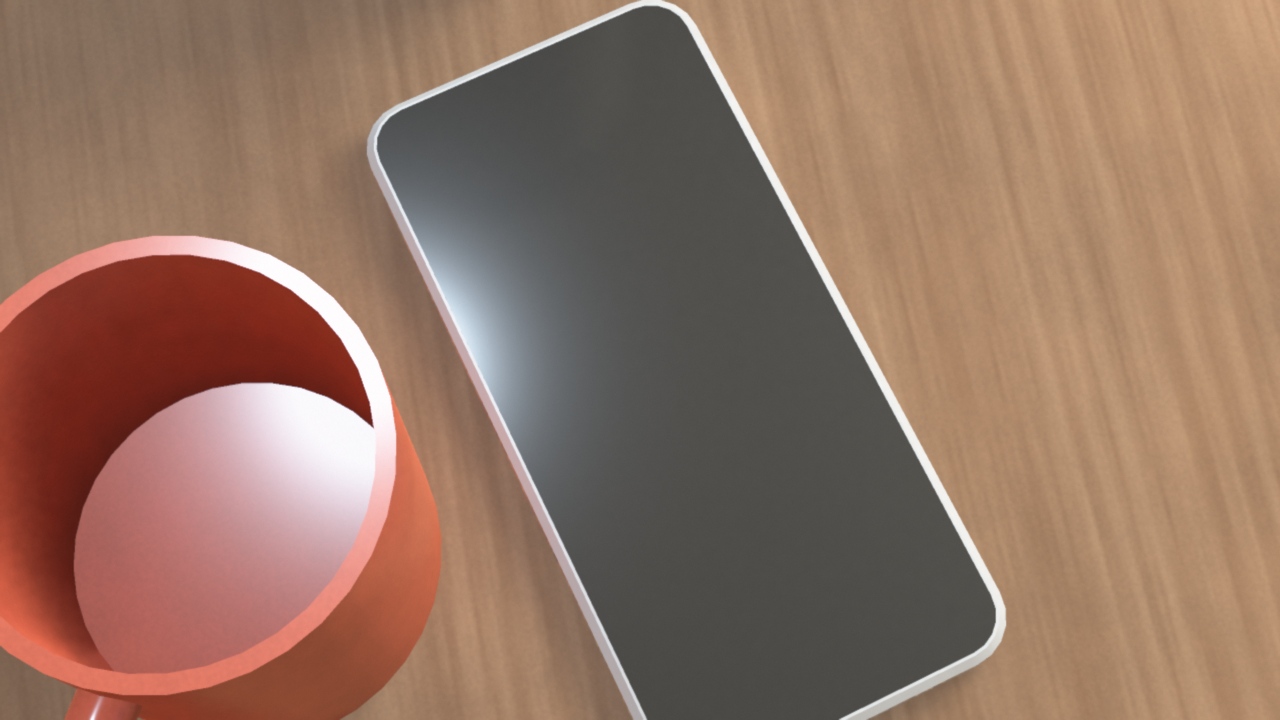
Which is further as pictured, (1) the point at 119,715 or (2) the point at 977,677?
(2) the point at 977,677

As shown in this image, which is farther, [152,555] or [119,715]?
[152,555]

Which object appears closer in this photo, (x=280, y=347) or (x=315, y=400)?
(x=280, y=347)

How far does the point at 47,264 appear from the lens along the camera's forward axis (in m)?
0.378

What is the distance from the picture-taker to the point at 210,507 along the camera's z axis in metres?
0.361

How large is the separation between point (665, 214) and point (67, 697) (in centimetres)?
13.9

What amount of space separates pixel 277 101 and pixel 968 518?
15.5 cm

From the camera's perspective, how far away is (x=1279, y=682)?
1.175 ft

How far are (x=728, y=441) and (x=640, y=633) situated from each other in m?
0.038

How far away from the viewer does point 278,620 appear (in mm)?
356

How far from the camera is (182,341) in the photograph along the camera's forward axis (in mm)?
339

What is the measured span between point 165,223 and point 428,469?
7.1 centimetres

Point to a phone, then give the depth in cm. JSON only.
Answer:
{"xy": [681, 383], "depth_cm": 36.4}

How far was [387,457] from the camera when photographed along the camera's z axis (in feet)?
0.952

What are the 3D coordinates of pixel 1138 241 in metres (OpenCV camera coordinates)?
(0.095, -0.023, 0.381)

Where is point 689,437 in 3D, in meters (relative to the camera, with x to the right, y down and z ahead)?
(0.009, 0.014, 0.361)

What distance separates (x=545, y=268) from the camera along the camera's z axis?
370 mm

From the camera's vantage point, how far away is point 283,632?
283 mm
